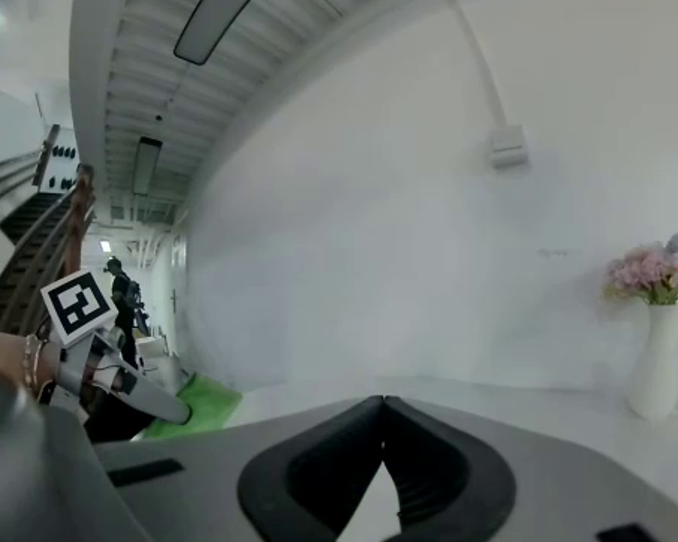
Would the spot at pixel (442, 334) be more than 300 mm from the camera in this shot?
Yes
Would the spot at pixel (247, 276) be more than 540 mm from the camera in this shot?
Yes
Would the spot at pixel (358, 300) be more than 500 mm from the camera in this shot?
Yes
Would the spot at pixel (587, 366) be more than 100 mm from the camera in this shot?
Yes
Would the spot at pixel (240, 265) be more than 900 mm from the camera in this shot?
Yes
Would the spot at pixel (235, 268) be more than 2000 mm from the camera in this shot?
No
